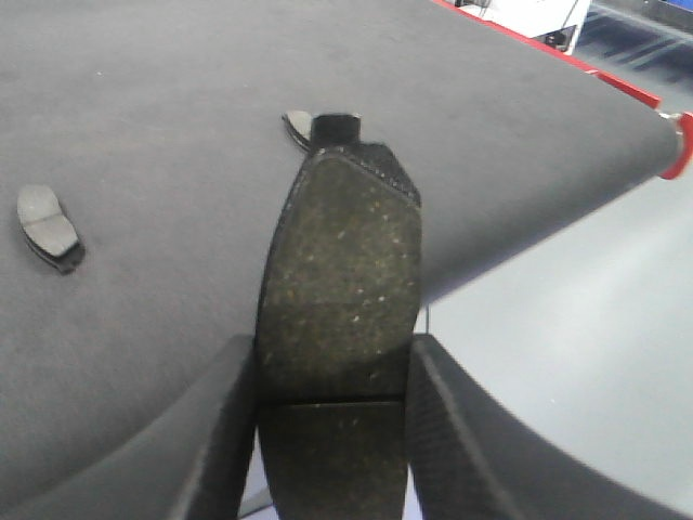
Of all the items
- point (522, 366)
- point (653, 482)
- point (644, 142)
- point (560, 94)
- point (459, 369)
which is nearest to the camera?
point (459, 369)

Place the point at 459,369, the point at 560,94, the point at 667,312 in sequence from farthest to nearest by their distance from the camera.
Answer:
the point at 667,312 → the point at 560,94 → the point at 459,369

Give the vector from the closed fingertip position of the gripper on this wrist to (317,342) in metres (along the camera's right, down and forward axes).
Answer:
(-0.004, -0.007, -0.003)

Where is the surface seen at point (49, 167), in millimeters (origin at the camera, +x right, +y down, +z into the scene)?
(-274, -67, 518)

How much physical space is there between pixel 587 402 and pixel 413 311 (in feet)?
4.650

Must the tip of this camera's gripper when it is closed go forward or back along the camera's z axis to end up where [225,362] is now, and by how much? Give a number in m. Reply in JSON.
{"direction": "back", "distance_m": 0.019}

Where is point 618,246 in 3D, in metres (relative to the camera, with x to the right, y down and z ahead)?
(0.970, 0.034, 1.829)

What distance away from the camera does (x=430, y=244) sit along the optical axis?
0.489m

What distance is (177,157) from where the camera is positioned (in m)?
0.549

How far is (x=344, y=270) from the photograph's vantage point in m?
0.118

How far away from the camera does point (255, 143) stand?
0.581 meters

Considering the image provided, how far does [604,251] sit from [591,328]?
39.0cm

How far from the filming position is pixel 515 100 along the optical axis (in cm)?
71.5

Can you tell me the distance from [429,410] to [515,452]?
0.084 feet

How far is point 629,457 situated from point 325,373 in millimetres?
1378

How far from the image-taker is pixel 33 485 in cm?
31.1

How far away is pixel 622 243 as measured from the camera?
1842mm

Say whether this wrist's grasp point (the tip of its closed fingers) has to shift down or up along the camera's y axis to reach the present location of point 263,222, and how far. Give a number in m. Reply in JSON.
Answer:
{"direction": "up", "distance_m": 0.043}

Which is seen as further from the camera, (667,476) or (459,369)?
(667,476)

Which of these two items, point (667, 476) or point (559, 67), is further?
point (667, 476)

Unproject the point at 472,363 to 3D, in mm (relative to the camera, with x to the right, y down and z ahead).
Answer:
(365, 334, 1408)

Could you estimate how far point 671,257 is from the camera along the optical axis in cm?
179.9

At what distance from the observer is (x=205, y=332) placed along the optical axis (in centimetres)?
39.4

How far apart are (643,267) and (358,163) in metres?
1.925

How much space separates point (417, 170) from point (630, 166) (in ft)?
0.941

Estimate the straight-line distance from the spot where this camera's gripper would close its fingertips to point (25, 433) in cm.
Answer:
29.5
